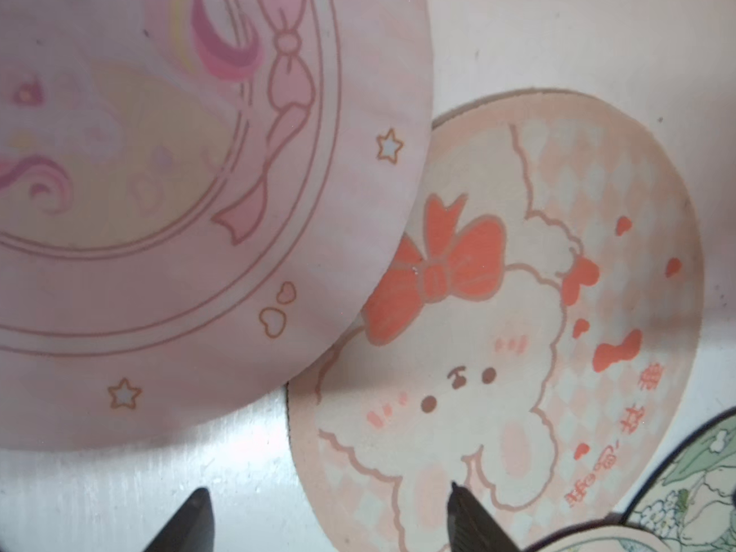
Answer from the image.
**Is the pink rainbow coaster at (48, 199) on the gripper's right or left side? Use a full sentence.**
Compared with the jaws, the pink rainbow coaster at (48, 199) is off to the left.

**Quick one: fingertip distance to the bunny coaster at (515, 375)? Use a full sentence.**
Measured from the fingertips, the bunny coaster at (515, 375) is 87 mm away.

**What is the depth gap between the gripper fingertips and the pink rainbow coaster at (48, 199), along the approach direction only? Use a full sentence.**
Counting only the direction the gripper points, the pink rainbow coaster at (48, 199) is ahead of the jaw tips by 26 mm.

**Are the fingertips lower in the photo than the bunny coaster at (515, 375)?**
Yes.

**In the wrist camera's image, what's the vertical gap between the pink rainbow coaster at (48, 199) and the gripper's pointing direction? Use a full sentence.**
Seen from the wrist camera, the pink rainbow coaster at (48, 199) sits off the gripper axis vertically, at 68 mm up.

